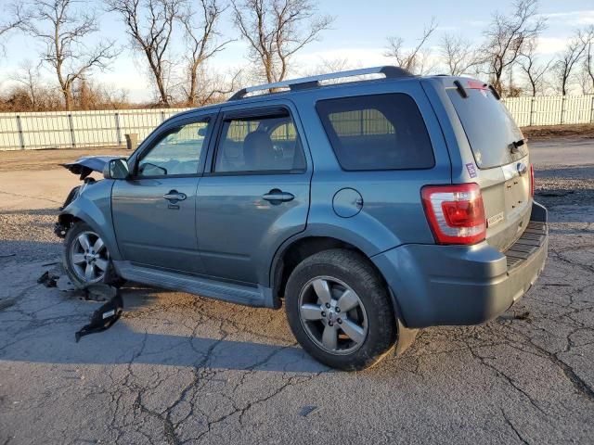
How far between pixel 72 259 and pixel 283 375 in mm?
2918

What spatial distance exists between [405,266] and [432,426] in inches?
35.2

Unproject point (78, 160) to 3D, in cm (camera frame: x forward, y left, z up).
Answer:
(520, 233, 66)

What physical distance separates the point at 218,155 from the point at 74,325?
1.99m

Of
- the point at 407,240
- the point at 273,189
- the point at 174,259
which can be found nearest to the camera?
the point at 407,240

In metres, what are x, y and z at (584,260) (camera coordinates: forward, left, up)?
(5.38, -3.16, -0.42)

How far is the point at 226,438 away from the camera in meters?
2.65

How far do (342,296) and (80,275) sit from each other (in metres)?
3.08

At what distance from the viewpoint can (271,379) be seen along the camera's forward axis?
3.24m

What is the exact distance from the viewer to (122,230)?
14.8 feet

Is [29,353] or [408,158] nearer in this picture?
[408,158]

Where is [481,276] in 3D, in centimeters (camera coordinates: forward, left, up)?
(276, -104, -31)

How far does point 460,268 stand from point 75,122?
102 ft

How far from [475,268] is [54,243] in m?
6.38

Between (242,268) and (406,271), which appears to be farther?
(242,268)

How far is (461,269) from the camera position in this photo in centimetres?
277

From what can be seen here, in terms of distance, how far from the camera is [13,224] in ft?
27.9

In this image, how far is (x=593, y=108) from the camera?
41.3m

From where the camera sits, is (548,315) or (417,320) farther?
(548,315)

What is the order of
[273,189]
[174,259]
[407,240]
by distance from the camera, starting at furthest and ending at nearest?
[174,259] → [273,189] → [407,240]

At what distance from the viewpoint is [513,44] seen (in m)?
49.1

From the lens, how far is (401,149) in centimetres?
298

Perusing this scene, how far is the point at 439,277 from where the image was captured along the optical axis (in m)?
2.83
